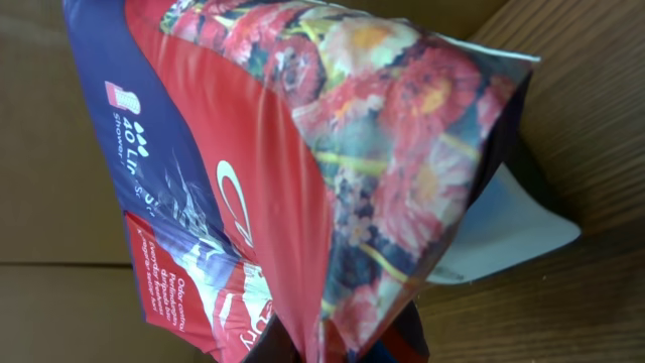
Query: How far from the camera would you say the point at (x=447, y=313) is in centimetres?
Result: Its depth is about 22.3cm.
Query: If I'm looking through this camera, how far away is the point at (x=449, y=272) in centimetres?
Result: Its depth is about 19.3cm.
Query: Give me the depth of the point at (x=519, y=188). [centimetres]
Result: The point at (x=519, y=188) sits about 14.0cm away.
Query: How much distance separates the camera from the point at (x=540, y=46) in centimetres?
Result: Close to 19.6cm.
Query: How far away does the point at (x=342, y=315) sit from the point where this was shot in centimetres?
Result: I'd say 6.2cm.
Query: In this picture, how far from the camera is the point at (x=560, y=114) in centimetres?
Result: Roughly 18.1cm from the viewpoint.
